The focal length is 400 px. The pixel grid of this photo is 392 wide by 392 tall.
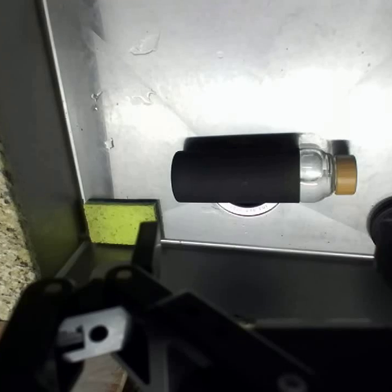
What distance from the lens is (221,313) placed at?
0.302 feet

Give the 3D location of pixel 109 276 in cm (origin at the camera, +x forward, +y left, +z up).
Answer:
(11.4, 2.5, -2.3)

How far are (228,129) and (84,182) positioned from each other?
25.5 cm

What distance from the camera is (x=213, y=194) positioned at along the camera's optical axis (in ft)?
1.751

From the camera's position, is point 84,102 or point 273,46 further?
point 84,102

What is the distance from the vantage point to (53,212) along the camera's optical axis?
578mm

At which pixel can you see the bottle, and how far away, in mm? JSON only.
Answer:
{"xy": [236, 177], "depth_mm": 515}

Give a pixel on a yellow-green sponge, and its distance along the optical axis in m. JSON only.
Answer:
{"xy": [119, 222], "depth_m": 0.661}

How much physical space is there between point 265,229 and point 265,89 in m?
0.217

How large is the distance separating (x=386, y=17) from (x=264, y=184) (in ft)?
0.760

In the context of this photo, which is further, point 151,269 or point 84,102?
point 84,102

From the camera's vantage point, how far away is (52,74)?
559mm

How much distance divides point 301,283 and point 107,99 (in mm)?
385

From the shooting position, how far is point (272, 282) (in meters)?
0.585

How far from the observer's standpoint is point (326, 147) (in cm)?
53.7

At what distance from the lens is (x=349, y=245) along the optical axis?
601 millimetres

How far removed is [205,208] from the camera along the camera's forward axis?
62.7 centimetres

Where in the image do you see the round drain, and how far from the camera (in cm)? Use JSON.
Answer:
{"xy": [249, 211], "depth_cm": 61.1}

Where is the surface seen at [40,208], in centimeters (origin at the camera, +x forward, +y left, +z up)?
(53.9, 21.0, -1.7)

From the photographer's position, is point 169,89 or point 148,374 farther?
point 169,89
